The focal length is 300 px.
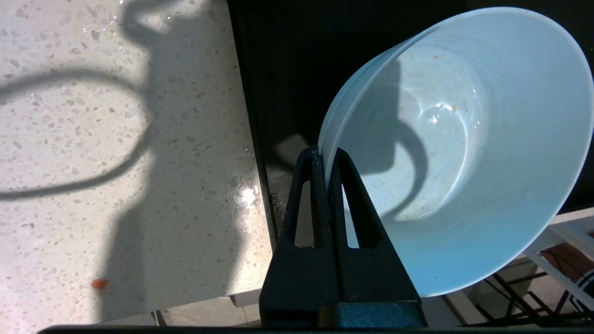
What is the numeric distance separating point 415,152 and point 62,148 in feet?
0.688

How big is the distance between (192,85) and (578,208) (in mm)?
338

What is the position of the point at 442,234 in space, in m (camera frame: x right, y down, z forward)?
(0.085, 0.036, 0.175)

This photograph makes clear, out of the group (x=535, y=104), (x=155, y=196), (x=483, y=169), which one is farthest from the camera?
(x=155, y=196)

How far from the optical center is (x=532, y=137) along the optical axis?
15.0 centimetres

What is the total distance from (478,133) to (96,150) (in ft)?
0.742

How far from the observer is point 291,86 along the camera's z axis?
0.187m

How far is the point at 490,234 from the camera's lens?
16.1 cm

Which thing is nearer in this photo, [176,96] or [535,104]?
[535,104]

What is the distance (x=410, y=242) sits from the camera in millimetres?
176

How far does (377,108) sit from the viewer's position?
0.167m

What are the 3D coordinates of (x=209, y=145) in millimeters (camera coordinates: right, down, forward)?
(-56, -17, 198)

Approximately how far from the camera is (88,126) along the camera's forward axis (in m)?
0.177

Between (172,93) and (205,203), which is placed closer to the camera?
(172,93)

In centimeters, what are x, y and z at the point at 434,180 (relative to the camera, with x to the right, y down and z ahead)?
(8.4, 0.6, 18.4)

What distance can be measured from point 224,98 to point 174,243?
117mm

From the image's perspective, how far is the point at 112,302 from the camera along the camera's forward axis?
239 mm

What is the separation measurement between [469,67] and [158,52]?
6.51 inches

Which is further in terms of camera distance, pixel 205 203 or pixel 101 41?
pixel 205 203

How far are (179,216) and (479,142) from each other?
200 mm

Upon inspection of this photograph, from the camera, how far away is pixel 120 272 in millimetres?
227

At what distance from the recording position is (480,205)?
17.1 cm

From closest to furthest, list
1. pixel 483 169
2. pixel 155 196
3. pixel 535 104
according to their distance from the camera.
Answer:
pixel 535 104 < pixel 483 169 < pixel 155 196
